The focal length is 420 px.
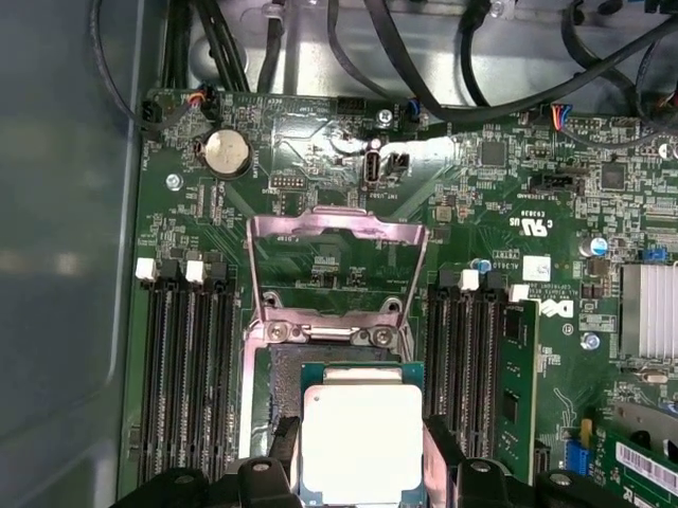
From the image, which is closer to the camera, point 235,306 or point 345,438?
point 345,438

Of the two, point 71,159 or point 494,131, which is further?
point 494,131

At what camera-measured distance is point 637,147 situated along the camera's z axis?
0.650ft

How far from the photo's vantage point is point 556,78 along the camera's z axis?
212 millimetres

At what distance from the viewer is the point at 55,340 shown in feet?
0.46

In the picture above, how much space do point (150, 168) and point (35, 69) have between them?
0.233ft

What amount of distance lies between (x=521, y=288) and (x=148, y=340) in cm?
16.2

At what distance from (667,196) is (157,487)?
0.24 m

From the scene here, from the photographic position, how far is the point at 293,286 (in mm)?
191

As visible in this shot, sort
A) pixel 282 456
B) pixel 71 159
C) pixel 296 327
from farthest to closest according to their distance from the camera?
pixel 296 327
pixel 71 159
pixel 282 456

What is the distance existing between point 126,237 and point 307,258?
8.1cm

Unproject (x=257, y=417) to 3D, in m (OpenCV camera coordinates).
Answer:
(-0.035, 0.070, 0.186)

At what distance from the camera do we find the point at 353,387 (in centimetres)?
15.0

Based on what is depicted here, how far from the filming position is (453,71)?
8.27 inches

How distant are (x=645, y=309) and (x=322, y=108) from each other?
17.1 centimetres

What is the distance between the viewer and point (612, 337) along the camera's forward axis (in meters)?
0.20

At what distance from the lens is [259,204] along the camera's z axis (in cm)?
19.2

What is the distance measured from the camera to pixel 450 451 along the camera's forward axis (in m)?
0.12

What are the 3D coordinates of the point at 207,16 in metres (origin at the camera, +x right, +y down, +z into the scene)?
(-0.064, -0.119, 0.203)

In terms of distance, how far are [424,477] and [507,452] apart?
4.9cm

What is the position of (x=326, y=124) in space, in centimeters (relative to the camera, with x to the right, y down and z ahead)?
(-0.5, -6.3, 19.5)

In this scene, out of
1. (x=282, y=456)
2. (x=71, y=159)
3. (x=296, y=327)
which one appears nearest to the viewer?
(x=282, y=456)
